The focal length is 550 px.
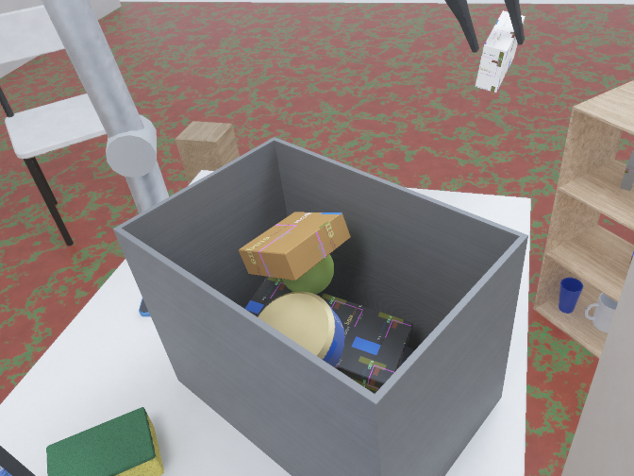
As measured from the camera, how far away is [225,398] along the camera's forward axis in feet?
1.804

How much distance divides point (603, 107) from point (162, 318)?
1.289 m

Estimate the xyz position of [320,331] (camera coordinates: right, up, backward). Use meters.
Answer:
(0.003, -0.083, -0.489)

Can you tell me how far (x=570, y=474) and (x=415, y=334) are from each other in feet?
2.717

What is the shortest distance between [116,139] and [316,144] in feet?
7.493

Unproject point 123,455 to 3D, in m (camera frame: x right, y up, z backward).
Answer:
(-0.183, -0.206, -0.537)

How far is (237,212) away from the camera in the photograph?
608 mm

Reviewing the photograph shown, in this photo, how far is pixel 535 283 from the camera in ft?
6.449

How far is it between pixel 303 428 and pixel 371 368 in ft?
0.351

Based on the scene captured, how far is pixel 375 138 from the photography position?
2.920 meters

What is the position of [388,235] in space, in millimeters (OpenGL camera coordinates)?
(72, 2, -557)

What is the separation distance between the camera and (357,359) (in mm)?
534

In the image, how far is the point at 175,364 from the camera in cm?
61.5

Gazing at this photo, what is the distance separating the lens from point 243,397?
0.508m

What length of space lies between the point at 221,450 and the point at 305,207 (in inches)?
10.72

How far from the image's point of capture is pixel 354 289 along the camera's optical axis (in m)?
0.655

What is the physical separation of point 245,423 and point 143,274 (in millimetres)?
176

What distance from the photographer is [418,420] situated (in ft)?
1.322
